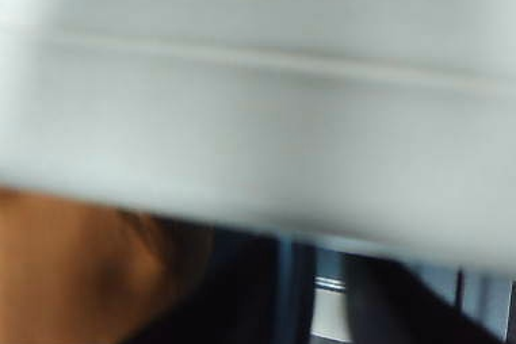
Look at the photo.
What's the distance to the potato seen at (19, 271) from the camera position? Depth: 4.4 inches.
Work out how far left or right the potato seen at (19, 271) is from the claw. Maybe 2.1 inches to the left.
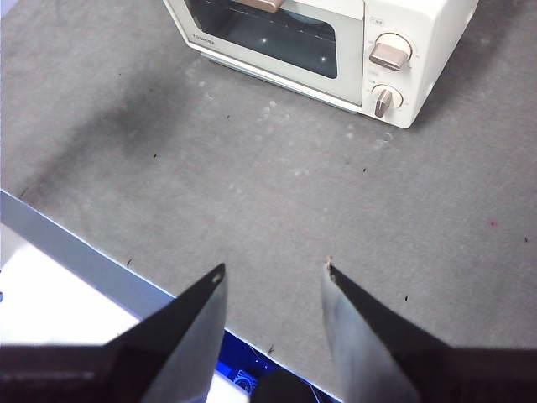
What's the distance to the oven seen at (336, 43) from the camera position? Depth: 16.2 inches.
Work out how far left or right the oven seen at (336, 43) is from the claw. Maybe 2.6 inches to the right.
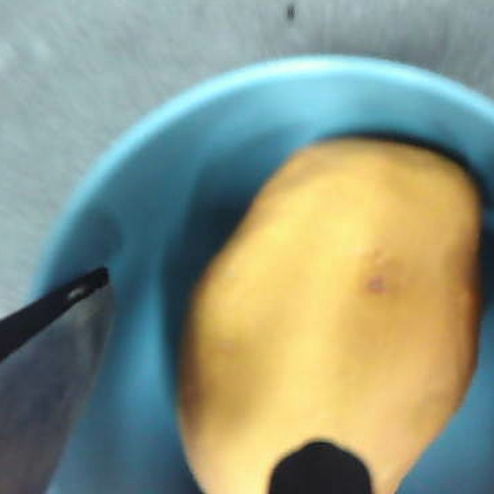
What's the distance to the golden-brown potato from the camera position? Depth: 4.6 inches.
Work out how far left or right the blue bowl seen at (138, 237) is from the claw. Maybe 1.6 inches to the left.
